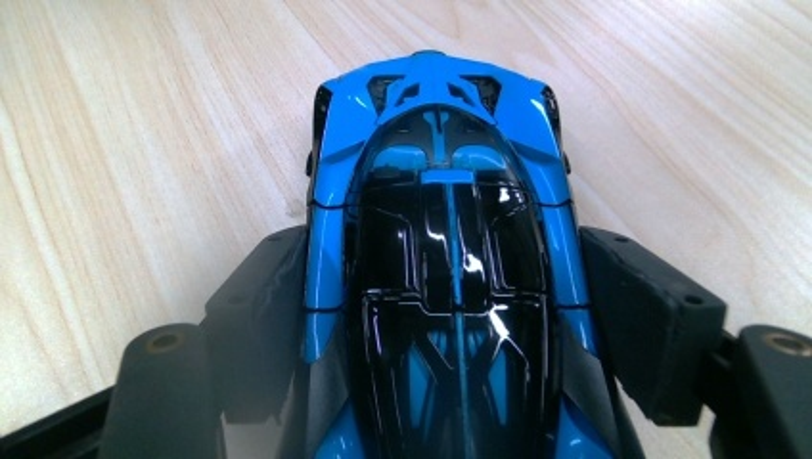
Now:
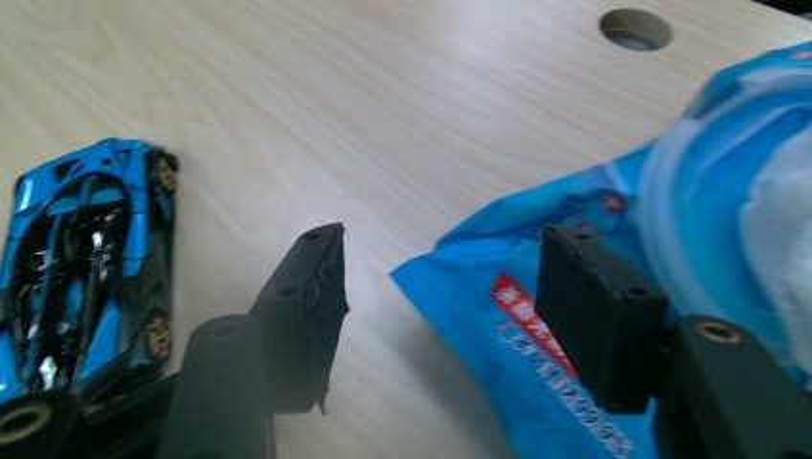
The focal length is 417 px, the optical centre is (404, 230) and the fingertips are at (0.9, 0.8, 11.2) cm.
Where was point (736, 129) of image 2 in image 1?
out of view
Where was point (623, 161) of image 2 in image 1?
out of view
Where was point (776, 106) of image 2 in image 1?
out of view
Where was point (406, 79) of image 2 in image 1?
out of view
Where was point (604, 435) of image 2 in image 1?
out of view
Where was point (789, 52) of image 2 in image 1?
out of view
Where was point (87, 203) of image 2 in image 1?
[452, 165]
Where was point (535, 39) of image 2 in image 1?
out of view
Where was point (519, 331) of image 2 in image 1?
out of view
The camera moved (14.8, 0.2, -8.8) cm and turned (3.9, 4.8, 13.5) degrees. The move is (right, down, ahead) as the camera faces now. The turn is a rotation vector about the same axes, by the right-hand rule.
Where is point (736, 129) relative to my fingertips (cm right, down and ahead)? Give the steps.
In image 1: out of view, so can't triangulate
Depth: about 12.1 cm
Right of the camera: about 9.8 cm
Down from the camera: about -3.0 cm
Offset = (right, down, depth) - fingertips = (9.8, -3.0, 12.1) - (0.9, 0.8, 11.2) = (8.9, -3.8, 0.9) cm
Between the fingers? no
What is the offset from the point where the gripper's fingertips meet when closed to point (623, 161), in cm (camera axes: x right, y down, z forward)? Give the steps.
In image 1: out of view, so can't triangulate
Depth: about 12.6 cm
Right of the camera = (x - centre x) * depth / focal length = (623 - 404) * 12.6 / 417 = 6.6 cm
Down from the camera = (y - centre y) * depth / focal length = (161 - 230) * 12.6 / 417 = -2.1 cm
Offset = (right, down, depth) - fingertips = (6.6, -2.1, 12.6) - (0.9, 0.8, 11.2) = (5.7, -2.9, 1.4) cm
Between the fingers? no
